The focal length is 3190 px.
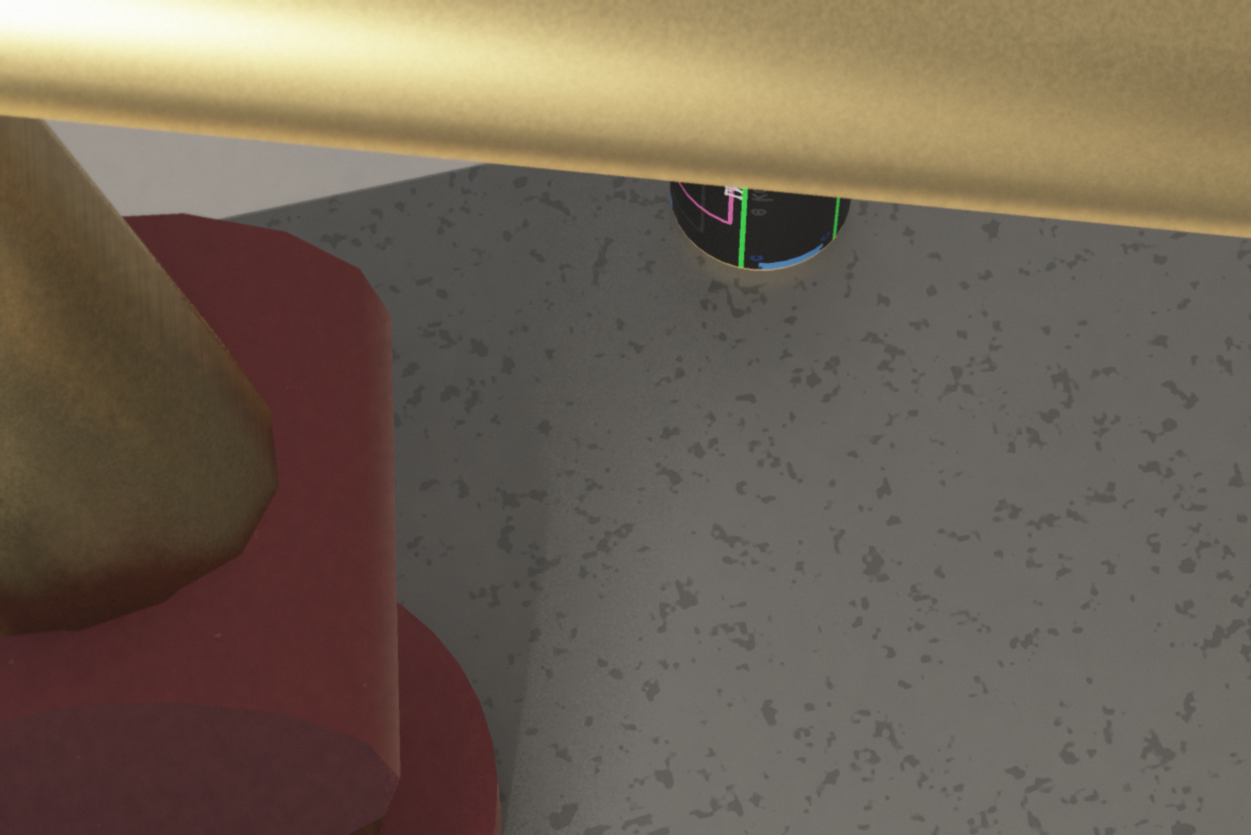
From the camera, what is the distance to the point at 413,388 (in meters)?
0.909

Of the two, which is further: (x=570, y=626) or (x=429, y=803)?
(x=570, y=626)

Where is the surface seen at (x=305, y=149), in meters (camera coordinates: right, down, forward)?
(-0.181, -0.152, 1.801)

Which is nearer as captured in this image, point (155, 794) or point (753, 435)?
point (155, 794)

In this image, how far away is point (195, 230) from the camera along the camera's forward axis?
0.664m

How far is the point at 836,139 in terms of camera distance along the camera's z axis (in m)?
0.476

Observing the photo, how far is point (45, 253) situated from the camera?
1.793 feet

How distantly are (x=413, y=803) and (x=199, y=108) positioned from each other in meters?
0.384

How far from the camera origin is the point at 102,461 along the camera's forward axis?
58.4 centimetres

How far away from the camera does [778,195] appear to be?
34.73 inches

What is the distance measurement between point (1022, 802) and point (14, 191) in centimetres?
40.6

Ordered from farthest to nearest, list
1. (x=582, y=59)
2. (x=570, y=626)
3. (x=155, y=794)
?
(x=570, y=626) → (x=155, y=794) → (x=582, y=59)

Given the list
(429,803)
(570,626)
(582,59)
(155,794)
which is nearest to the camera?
(582,59)

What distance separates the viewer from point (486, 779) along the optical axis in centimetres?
82.0

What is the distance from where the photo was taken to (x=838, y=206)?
909 mm

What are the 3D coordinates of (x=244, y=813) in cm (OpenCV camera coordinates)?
(-8.1, 8.4, 67.5)

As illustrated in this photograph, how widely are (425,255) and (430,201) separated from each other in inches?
0.71

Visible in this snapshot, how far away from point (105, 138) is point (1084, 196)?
1.365m

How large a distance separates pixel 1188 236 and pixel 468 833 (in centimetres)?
28.4

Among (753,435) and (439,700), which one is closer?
(439,700)

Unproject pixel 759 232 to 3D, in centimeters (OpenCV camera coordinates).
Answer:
(3.8, -5.2, 90.0)

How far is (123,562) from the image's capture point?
0.608 meters

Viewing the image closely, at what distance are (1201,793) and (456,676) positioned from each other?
20.2 centimetres
